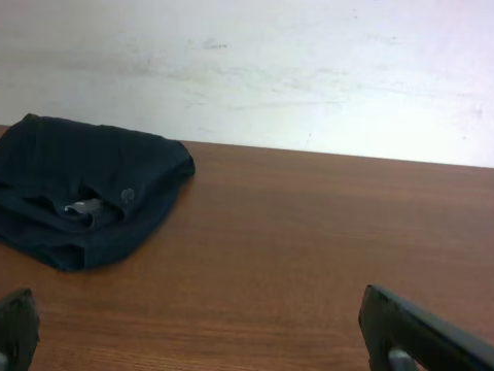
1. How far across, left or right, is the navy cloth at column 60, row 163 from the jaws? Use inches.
7.5 inches left
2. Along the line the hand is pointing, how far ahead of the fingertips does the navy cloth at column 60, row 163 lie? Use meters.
0.343 meters
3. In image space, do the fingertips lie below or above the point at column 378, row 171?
below
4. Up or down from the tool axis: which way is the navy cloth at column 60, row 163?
down
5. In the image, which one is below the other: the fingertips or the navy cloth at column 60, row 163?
the fingertips
